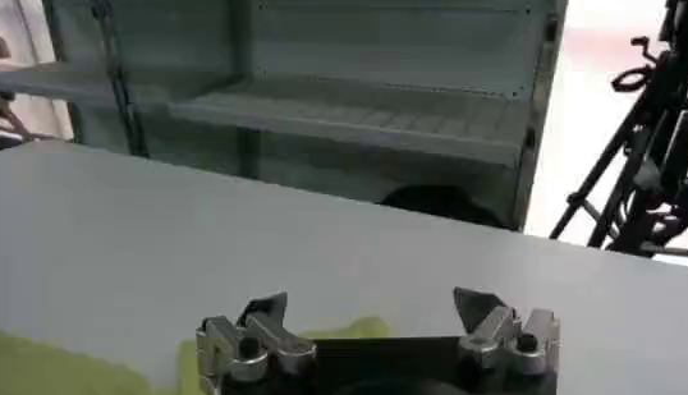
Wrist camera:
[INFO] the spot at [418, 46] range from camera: 115.2 cm
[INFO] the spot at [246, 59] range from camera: 139.7 cm
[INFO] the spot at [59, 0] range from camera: 170.0 cm
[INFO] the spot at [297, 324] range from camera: 30.3 cm
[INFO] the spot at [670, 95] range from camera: 73.1 cm
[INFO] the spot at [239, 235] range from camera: 41.6 cm
